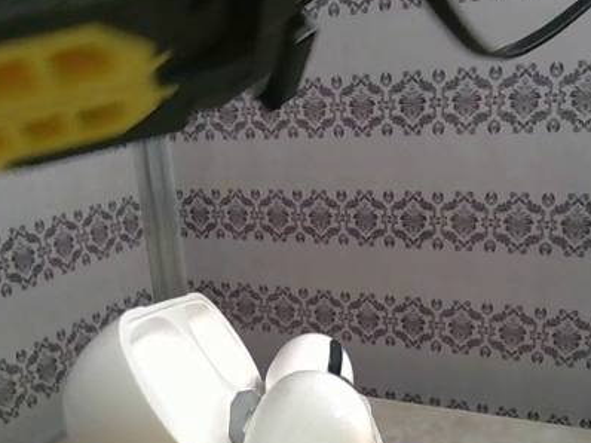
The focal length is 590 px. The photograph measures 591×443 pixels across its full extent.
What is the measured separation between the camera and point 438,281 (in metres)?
0.697

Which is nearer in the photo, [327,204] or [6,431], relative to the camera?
[6,431]

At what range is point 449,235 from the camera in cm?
68.0

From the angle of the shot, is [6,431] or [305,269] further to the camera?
[305,269]

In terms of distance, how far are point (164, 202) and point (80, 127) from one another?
0.717m

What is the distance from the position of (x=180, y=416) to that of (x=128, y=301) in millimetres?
765

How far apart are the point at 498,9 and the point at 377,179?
0.713 ft

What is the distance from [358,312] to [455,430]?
0.199 m

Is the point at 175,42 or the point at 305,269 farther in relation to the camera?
the point at 305,269

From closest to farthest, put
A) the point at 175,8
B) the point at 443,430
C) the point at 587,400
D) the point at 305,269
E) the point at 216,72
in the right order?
the point at 175,8
the point at 216,72
the point at 443,430
the point at 587,400
the point at 305,269

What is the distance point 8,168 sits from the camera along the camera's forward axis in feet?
0.401

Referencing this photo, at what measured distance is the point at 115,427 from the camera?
6.1 cm

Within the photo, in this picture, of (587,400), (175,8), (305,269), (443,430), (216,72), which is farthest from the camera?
(305,269)

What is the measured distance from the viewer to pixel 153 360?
0.069 m

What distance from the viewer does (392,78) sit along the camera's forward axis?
2.195 ft

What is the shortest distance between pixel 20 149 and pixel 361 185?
61.1 centimetres

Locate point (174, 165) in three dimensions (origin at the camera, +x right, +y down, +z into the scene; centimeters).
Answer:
(-16.6, -7.5, 81.6)

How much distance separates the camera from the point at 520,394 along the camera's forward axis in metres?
0.681

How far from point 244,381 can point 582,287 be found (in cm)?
63.7

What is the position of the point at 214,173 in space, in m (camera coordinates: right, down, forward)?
(-0.108, -0.063, 0.793)

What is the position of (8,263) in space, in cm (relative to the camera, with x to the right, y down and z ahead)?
(-30.6, 4.6, 62.2)

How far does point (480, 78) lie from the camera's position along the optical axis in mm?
631

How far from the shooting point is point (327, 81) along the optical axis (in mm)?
701
